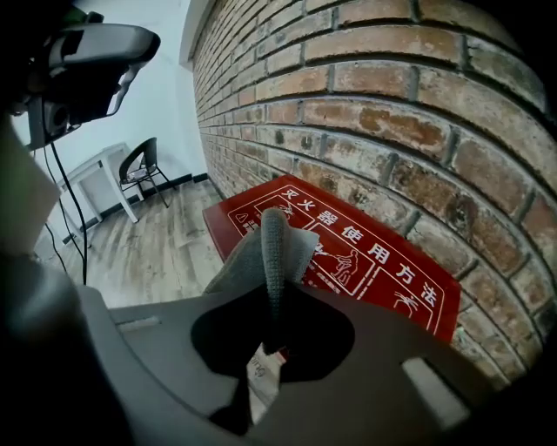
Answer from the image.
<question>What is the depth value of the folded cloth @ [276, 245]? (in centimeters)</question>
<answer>9.7 centimeters</answer>
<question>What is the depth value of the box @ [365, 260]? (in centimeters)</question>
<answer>12.0 centimeters</answer>
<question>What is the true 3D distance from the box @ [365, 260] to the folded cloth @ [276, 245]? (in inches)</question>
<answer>3.9 inches</answer>
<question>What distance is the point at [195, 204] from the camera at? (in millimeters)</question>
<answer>1137 millimeters</answer>
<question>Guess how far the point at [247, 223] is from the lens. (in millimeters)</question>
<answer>170 millimeters</answer>
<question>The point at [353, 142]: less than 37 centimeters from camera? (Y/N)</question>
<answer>Y</answer>
